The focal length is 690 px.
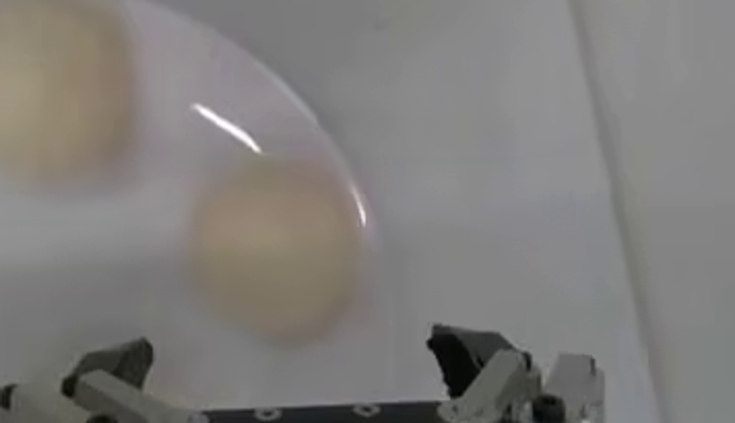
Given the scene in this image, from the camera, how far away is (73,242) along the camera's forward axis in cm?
28.7

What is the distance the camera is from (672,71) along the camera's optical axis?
478mm

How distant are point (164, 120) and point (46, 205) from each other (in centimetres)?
6.6

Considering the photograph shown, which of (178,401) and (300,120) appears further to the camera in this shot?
(300,120)

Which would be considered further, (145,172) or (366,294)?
(366,294)

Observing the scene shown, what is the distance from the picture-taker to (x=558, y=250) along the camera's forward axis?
0.413 metres

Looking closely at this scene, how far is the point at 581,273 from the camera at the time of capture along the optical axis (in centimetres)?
41.8

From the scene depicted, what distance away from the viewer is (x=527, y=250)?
40.3cm

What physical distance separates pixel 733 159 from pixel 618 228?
11.4 centimetres

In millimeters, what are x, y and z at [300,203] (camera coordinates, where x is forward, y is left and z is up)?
(341, 34, 4)

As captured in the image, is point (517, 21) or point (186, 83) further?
point (517, 21)

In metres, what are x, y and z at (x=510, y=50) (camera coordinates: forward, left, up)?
(0.422, -0.083, 0.096)

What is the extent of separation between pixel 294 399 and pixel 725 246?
305 mm

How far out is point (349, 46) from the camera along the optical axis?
1.215 feet

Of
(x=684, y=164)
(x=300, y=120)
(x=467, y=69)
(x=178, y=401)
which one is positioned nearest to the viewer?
(x=178, y=401)

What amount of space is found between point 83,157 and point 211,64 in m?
0.076

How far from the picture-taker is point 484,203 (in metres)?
0.394

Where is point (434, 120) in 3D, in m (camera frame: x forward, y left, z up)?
(0.388, -0.036, 0.050)

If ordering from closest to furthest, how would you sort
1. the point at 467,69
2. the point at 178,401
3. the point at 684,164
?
the point at 178,401 < the point at 467,69 < the point at 684,164

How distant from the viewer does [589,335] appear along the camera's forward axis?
414 mm

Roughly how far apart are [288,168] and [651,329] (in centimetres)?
24.3

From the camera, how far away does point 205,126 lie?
1.053 ft

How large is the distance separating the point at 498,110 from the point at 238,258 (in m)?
0.181
